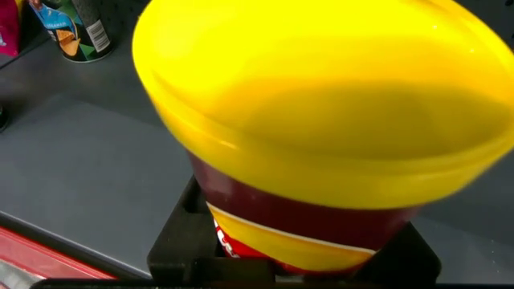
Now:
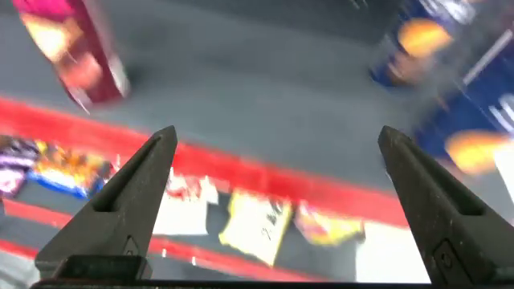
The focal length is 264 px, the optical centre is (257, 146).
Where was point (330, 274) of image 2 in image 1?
out of view
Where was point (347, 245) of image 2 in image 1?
out of view
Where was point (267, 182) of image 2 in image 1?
out of view
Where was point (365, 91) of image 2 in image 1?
out of view
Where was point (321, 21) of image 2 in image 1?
out of view
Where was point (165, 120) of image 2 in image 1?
out of view
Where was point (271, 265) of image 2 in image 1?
out of view
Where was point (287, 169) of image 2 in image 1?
out of view
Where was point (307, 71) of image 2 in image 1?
out of view
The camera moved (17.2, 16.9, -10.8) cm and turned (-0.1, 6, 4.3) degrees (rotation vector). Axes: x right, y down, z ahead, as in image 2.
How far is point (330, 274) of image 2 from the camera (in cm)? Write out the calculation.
Match in image 1: out of view, so can't triangulate
Estimated depth ≈ 62.8 cm
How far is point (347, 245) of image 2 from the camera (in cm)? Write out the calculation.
Match in image 1: out of view, so can't triangulate
Estimated depth ≈ 67.6 cm
